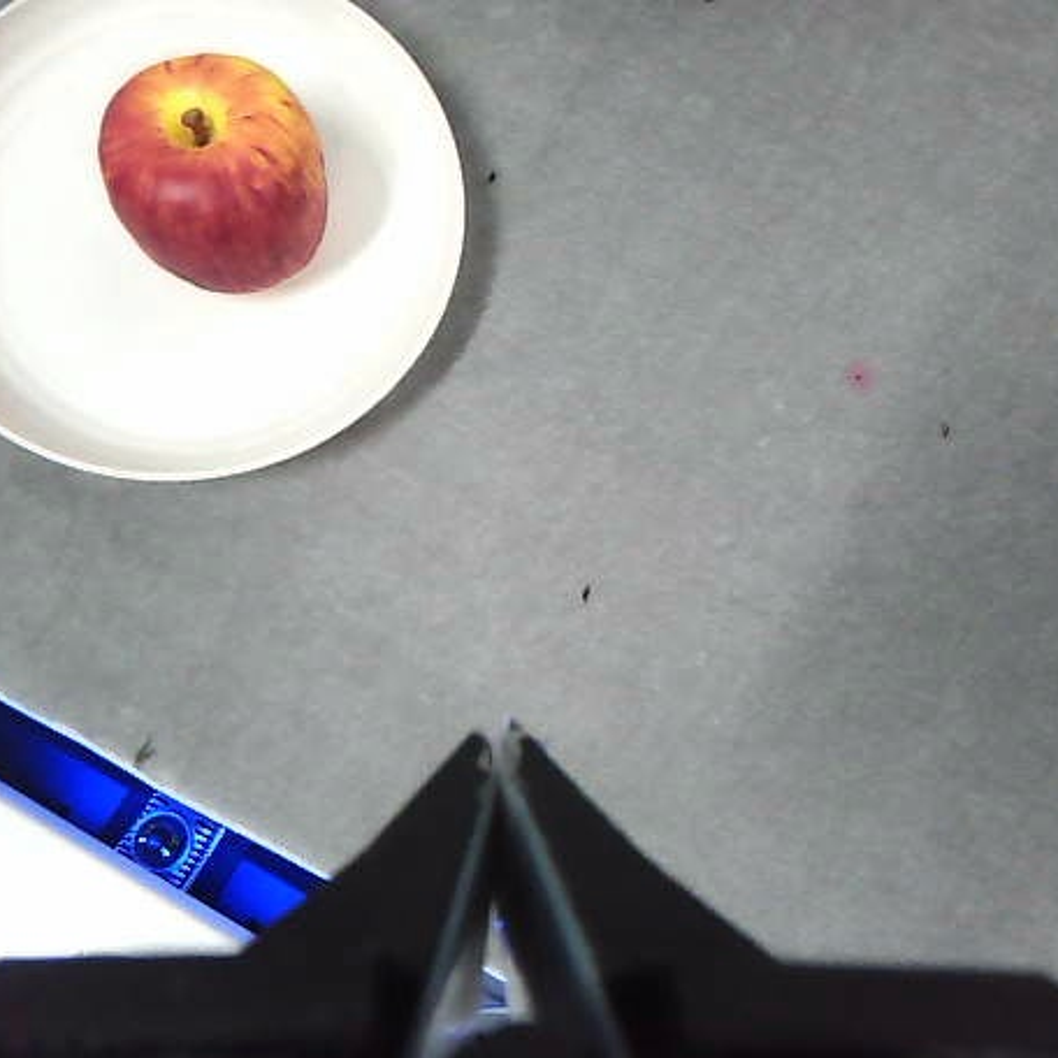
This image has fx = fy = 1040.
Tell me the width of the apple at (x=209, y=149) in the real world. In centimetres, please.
6.9

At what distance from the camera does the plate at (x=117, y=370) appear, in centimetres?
37.8

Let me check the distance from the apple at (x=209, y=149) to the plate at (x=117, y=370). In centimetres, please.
9.4

